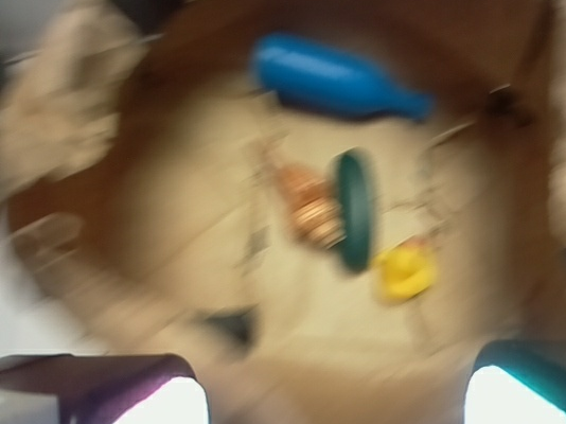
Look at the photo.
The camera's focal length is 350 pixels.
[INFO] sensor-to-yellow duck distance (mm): 219
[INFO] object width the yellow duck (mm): 40
